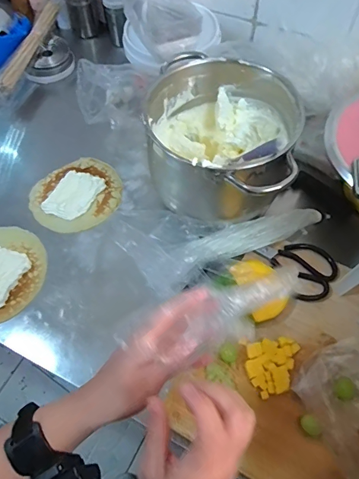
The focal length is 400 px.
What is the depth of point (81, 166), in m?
0.769
